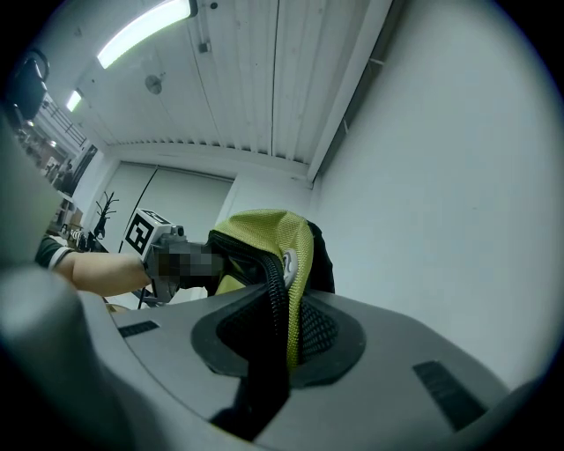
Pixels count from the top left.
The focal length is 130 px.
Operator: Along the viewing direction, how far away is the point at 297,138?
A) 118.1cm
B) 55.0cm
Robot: A
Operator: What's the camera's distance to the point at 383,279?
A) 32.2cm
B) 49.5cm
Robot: A
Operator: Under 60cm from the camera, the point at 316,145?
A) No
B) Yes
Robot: A
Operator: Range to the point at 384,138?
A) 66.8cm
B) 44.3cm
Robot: B
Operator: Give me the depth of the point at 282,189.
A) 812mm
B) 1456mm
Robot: B
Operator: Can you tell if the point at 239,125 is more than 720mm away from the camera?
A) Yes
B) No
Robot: A
